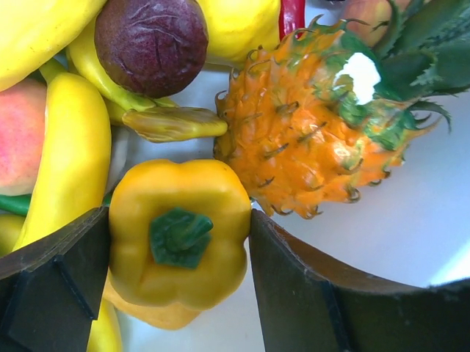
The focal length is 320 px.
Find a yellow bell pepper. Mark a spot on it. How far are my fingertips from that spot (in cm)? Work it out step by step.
Where the fingertips would meet: pixel (180, 215), depth ≈ 14.9 cm
Yellow bell pepper: pixel (180, 205), depth ≈ 13.2 cm
Ahead = object depth - fingertip depth = 13.2 - 14.9 = -1.7 cm
Right of the fingertips ≈ 0.1 cm
Down from the fingertips ≈ -0.6 cm
Total distance = sqrt(ahead^2 + right^2 + down^2) = sqrt((-1.7)^2 + 0.1^2 + (-0.6)^2) = 1.8 cm
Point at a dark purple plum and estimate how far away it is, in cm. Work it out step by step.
Location: (150, 31)
Edge pixels: (96, 49), (206, 49)
Apparent span = 206 - 96 = 110 px
True span ≈ 5.2 cm
Distance = focal length * true span / apparent span = 320 * 5.2 / 110 = 15.1 cm
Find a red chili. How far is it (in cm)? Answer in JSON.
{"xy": [290, 21], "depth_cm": 20.0}
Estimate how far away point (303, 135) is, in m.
0.149
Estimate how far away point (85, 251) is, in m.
0.110
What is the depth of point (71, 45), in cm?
17.2
